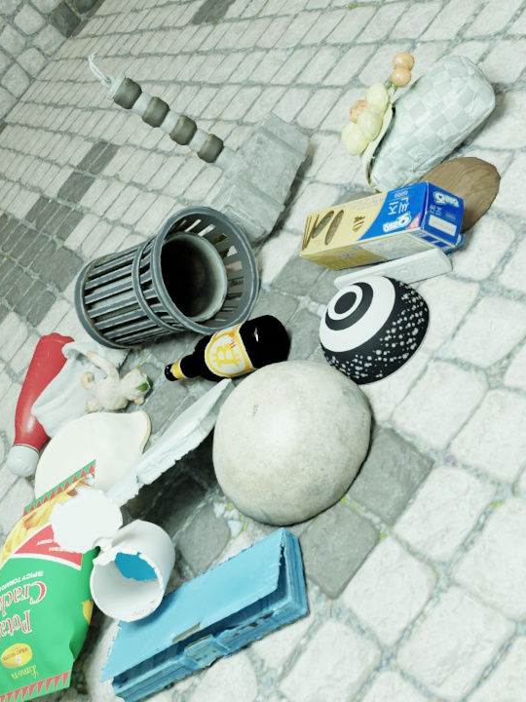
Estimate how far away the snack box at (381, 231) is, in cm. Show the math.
Edges: (302, 239), (464, 211)
Physical size ≈ 18.2 cm
Size in pixels = √((464 − 302)² + (239 − 211)²) = 164 px
Focal length ≈ 890 px
Distance from the camera = focal length × physical size / size in pixels = 890 × 18.2 / 164 = 98.8 cm
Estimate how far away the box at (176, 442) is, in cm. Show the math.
Edges: (231, 384), (114, 501)
Physical size ≈ 18.8 cm
Size in pixels = √((231 − 114)² + (501 − 384)²) = 165 px
Distance from the camera = focal length × physical size / size in pixels = 890 × 18.8 / 165 = 101.4 cm
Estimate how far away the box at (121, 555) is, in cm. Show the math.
Edges: (77, 487), (154, 610)
Physical size ≈ 14.9 cm
Size in pixels = √((154 − 77)² + (610 − 487)²) = 145 px
Distance from the camera = focal length × physical size / size in pixels = 890 × 14.9 / 145 = 91.5 cm
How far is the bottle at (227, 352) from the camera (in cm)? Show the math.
Edges: (165, 377), (287, 331)
Physical size ≈ 15.9 cm
Size in pixels = √((287 − 165)² + (377 − 331)²) = 130 px
Distance from the camera = focal length × physical size / size in pixels = 890 × 15.9 / 130 = 108.9 cm
